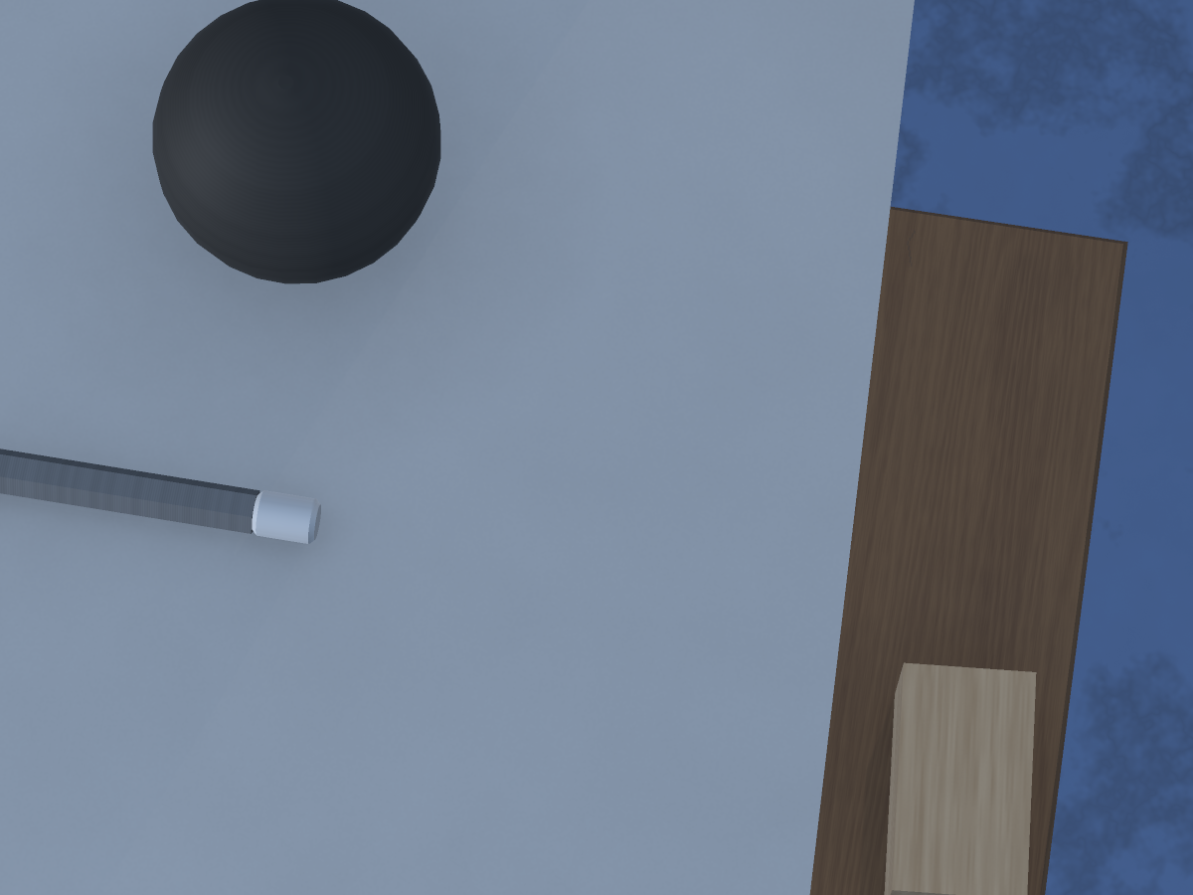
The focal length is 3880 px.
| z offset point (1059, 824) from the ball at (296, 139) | 1.63 metres. |
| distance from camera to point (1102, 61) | 2.52 metres. |
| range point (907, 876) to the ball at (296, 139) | 0.74 metres. |
